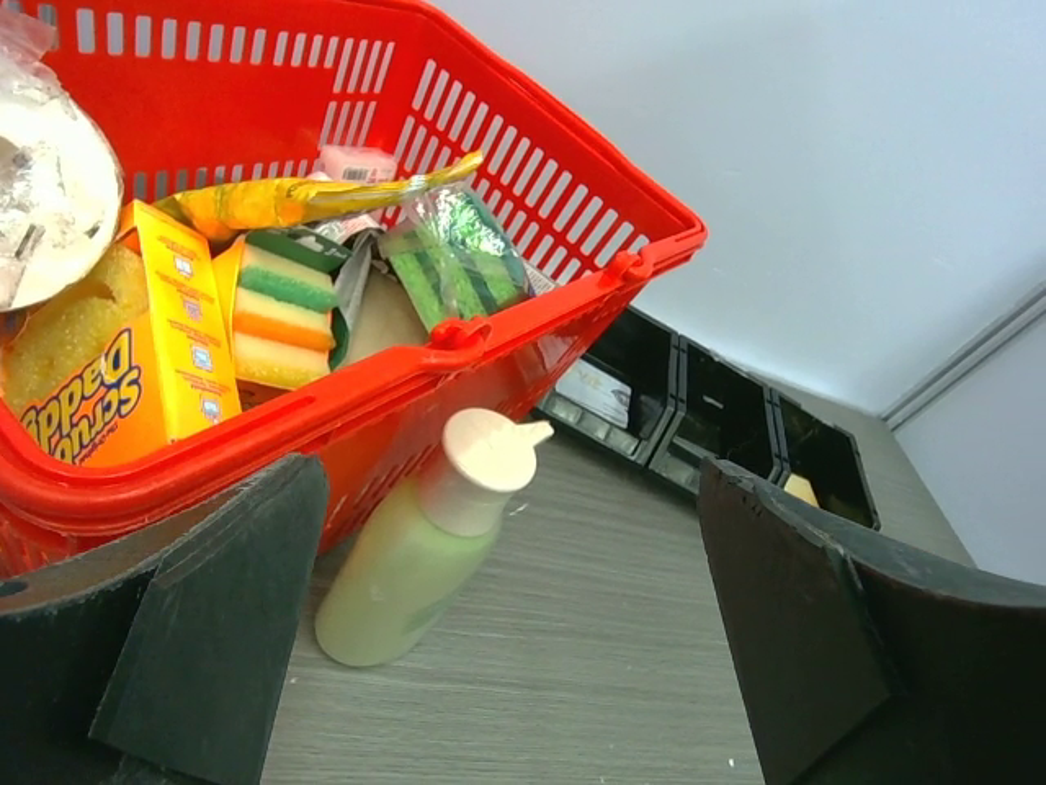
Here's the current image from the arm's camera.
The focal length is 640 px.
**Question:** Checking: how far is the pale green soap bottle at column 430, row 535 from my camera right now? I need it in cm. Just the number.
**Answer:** 30.5

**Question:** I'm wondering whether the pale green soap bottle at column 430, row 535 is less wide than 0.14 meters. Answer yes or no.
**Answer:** Yes.

